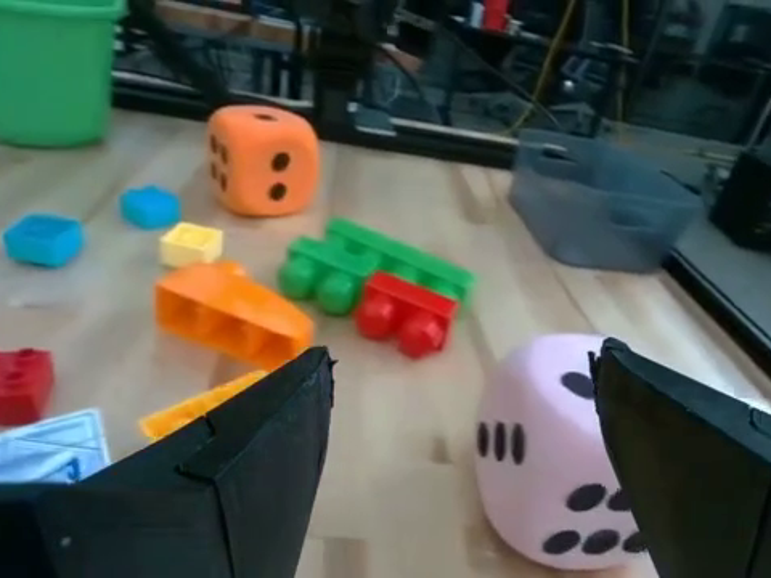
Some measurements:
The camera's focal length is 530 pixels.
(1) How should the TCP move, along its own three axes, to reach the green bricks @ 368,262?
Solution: 4.9 cm left, 6.1 cm down and 25.9 cm forward.
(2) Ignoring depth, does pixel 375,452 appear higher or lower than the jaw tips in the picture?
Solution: Lower.
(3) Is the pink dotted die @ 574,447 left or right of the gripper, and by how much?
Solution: 4.7 cm right.
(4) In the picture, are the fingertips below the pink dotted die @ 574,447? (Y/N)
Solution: N.
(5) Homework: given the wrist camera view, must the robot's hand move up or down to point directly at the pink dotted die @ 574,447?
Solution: Down.
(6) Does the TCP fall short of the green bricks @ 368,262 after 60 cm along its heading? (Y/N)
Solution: N.
